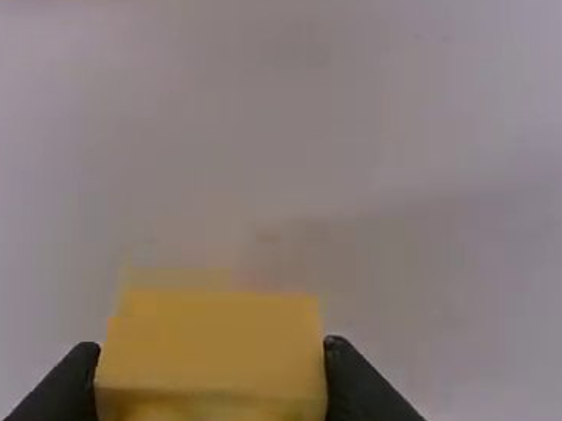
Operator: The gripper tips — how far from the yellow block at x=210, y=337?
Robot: 0.4 in.
